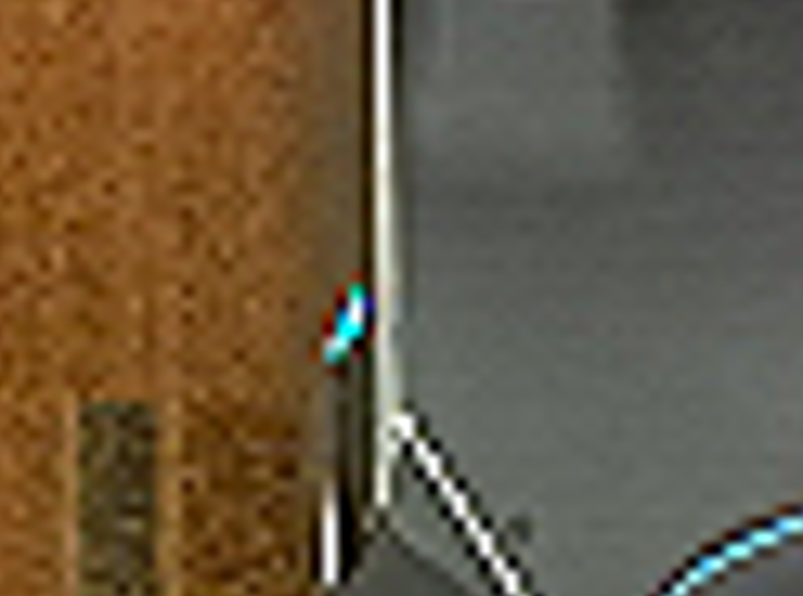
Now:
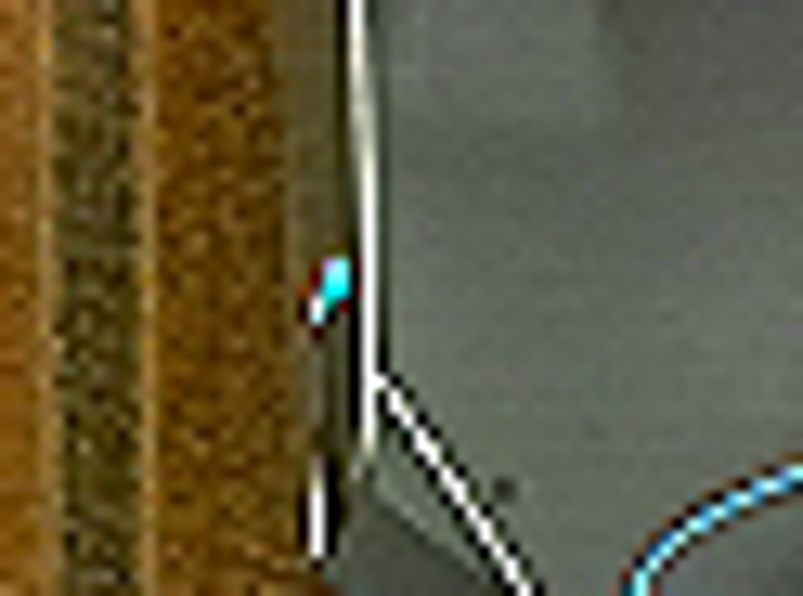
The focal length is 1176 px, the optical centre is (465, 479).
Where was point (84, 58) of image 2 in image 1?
[108, 549]
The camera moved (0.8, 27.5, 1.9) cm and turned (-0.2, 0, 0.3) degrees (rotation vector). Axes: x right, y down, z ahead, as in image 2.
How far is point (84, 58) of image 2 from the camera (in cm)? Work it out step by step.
In image 1: (108, 549)
Lens distortion: small
Corrected for the turn = (108, 549) rotated by (0.2, 0, -0.3) degrees = (108, 547)
Parallax in y = 547 - 58 = 489 px
Pixels from centre = 547 - 479 = 68 px
Depth = (focal length * move down - pixels from centre * move ahead) / parallax = (1176 * 27.5 - 68 * 1.9) / 489 = (32340 - 129.2) / 489 = 32210.8 / 489 = 65.9 cm
